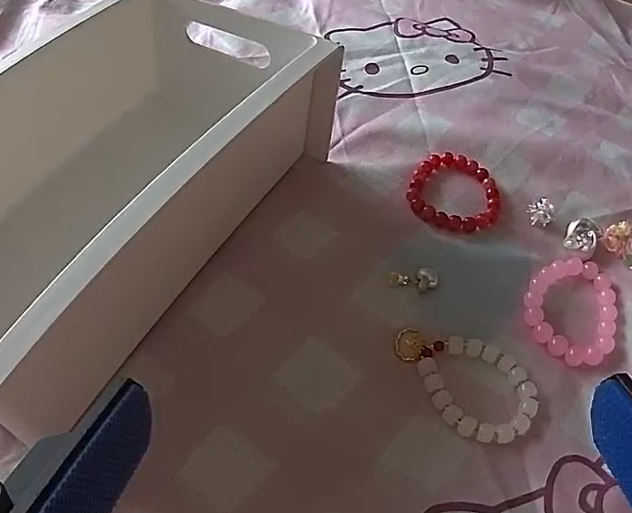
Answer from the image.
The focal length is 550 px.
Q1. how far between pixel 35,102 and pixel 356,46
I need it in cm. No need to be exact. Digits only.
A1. 29

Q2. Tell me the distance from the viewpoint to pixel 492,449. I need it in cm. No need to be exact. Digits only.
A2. 26

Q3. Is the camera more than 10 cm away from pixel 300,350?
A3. yes

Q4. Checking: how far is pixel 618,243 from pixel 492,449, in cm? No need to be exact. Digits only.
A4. 18

